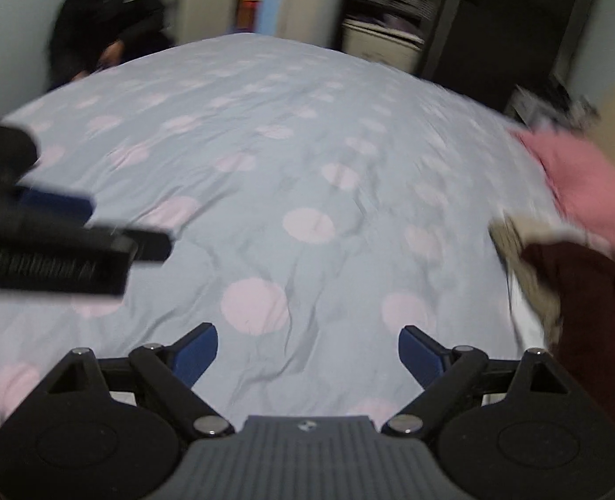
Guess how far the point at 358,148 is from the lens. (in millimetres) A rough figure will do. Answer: 638 mm
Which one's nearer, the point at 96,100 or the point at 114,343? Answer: The point at 114,343
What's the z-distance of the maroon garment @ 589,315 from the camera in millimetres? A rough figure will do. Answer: 282 mm
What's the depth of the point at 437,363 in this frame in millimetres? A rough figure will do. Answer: 91 mm
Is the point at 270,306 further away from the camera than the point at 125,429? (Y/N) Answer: Y
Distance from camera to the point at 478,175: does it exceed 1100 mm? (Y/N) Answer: N
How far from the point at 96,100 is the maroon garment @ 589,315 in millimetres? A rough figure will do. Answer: 995 mm
